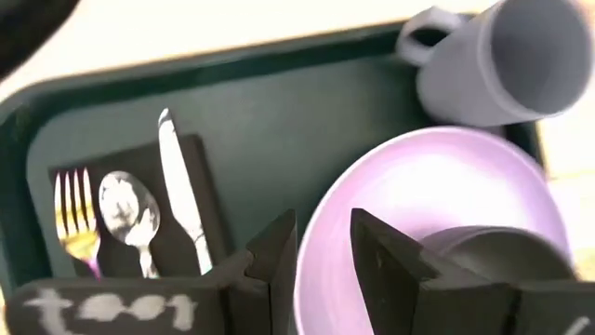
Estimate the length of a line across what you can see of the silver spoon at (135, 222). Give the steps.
Physical size ~ 3.9 cm
Endpoints: (115, 238), (157, 206)
Size in the image = sqrt((157 - 115)**2 + (238 - 206)**2) = 53 px
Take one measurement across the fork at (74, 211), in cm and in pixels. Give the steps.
Physical size ~ 7.0 cm
Endpoints: (67, 172), (83, 260)
Size in the image = sqrt((83 - 67)**2 + (260 - 172)**2) = 89 px
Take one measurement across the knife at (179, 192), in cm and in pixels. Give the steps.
Physical size ~ 1.9 cm
Endpoints: (168, 195), (192, 189)
Size in the image = sqrt((192 - 168)**2 + (195 - 189)**2) = 25 px
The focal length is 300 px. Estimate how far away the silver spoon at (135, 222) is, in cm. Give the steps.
Distance from the camera = focal length * physical size / size in the image = 300 * 3.9 / 53 = 22.1 cm
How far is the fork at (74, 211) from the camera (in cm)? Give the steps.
Distance from the camera = focal length * physical size / size in the image = 300 * 7.0 / 89 = 23.6 cm
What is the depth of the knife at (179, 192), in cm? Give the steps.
Distance from the camera = focal length * physical size / size in the image = 300 * 1.9 / 25 = 22.8 cm
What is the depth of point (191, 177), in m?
0.246
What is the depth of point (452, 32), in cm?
23.6
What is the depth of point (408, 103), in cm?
27.6
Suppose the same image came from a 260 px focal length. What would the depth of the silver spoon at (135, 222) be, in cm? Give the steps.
Distance from the camera = focal length * physical size / size in the image = 260 * 3.9 / 53 = 19.1 cm
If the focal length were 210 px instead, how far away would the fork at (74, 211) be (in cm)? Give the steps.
Distance from the camera = focal length * physical size / size in the image = 210 * 7.0 / 89 = 16.5 cm
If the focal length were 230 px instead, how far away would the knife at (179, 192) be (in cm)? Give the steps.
Distance from the camera = focal length * physical size / size in the image = 230 * 1.9 / 25 = 17.5 cm
